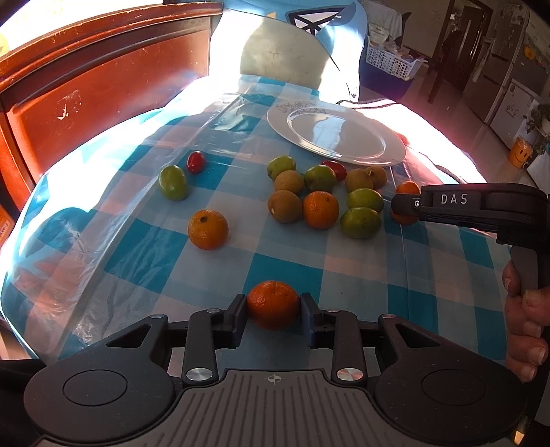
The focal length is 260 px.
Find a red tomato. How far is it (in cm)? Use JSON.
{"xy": [196, 162], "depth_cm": 24.4}
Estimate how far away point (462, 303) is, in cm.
19.5
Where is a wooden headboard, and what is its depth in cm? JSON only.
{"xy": [103, 86], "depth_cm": 22.3}
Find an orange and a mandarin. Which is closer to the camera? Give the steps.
Orange: pixel (208, 229), depth ≈ 18.3 cm
Mandarin: pixel (273, 304), depth ≈ 13.3 cm
Compare the depths: 13.3 < 18.3
Answer: mandarin
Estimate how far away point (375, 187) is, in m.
0.261
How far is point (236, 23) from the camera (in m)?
0.389
